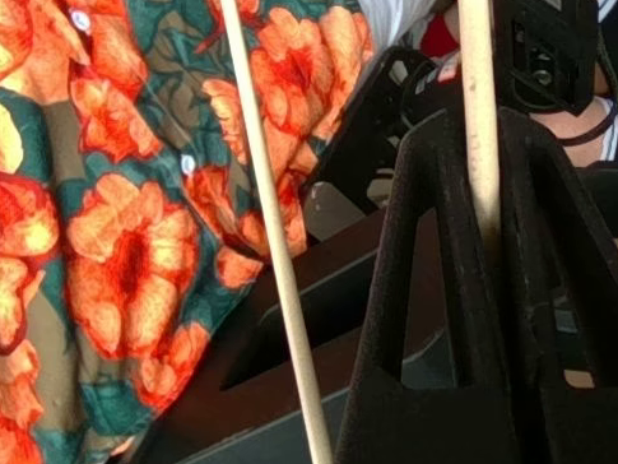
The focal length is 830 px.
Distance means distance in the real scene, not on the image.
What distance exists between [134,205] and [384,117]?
0.263 metres

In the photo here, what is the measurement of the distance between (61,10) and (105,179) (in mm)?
100

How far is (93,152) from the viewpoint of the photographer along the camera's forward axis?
1.611ft

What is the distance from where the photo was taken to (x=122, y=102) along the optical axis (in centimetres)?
50.8

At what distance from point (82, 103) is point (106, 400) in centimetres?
17.1

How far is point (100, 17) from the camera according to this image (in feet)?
1.665

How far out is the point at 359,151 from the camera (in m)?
0.670

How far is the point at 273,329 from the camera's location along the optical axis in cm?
51.5

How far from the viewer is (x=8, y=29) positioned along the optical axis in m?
0.457

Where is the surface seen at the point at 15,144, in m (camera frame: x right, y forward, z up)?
(-0.154, 0.452, 0.047)

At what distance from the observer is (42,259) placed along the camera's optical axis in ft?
1.491

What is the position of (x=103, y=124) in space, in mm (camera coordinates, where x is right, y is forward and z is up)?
(-120, 497, 65)

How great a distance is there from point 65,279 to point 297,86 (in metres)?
0.250

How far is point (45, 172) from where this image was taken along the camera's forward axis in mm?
461

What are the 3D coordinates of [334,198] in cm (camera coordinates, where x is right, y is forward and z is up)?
(2.0, 62.3, 2.7)

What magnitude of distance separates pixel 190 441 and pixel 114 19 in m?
0.257

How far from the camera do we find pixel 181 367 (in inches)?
20.76
